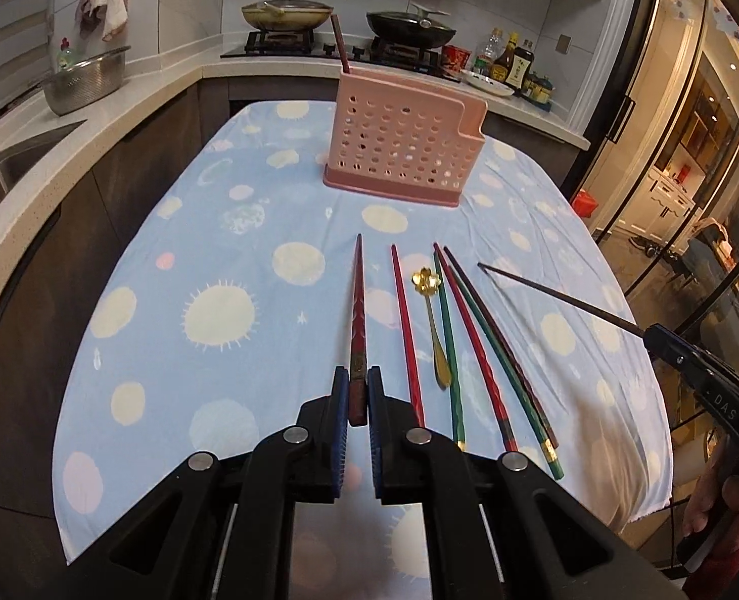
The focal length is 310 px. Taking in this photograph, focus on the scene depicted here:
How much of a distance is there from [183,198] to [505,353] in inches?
15.15

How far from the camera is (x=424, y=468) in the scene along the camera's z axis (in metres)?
0.069

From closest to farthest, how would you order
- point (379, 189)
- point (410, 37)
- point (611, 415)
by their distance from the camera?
point (611, 415)
point (379, 189)
point (410, 37)

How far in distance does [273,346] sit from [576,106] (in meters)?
1.324

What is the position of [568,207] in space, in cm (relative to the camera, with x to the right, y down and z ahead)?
(40.4, -18.2, 51.3)

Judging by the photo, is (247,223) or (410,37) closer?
(247,223)

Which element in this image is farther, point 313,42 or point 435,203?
point 313,42

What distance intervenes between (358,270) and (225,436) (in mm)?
176

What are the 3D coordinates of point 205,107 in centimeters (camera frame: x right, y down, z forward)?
(-47.1, -56.1, 68.5)

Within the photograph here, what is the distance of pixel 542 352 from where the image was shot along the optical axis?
27.6cm

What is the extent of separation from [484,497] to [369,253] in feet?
0.864

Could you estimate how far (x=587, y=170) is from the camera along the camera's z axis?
37.60 inches

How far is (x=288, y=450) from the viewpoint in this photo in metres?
0.071

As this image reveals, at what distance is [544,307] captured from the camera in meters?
0.316

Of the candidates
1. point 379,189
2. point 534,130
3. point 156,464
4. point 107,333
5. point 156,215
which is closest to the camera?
point 156,464

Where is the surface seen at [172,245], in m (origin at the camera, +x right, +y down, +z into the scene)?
(-0.195, -0.054, 0.261)

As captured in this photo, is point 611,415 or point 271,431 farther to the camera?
point 611,415

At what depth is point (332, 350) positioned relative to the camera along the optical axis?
0.234 m

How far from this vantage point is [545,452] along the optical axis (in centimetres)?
21.0

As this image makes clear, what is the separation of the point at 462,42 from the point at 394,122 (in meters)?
1.250

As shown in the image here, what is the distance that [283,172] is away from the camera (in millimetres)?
366

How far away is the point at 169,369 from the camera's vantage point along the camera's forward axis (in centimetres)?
19.2

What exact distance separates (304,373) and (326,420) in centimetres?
13.5
